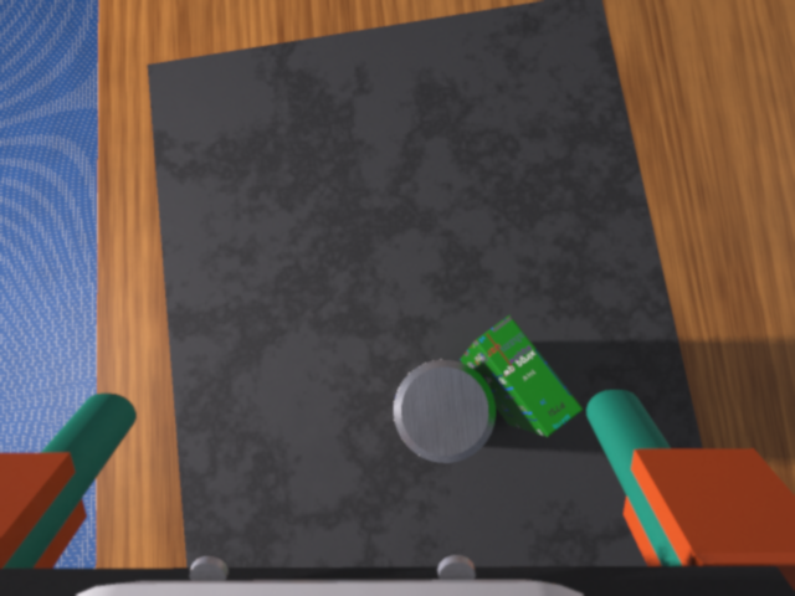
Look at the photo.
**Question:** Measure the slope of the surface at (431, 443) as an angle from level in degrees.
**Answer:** 0°

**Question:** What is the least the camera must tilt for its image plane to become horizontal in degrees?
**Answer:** 10°

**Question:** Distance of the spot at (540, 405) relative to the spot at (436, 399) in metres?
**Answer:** 0.053 m

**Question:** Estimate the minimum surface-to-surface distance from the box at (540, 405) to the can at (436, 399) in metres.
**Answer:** 0.006 m

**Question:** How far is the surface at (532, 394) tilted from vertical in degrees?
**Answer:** 90°

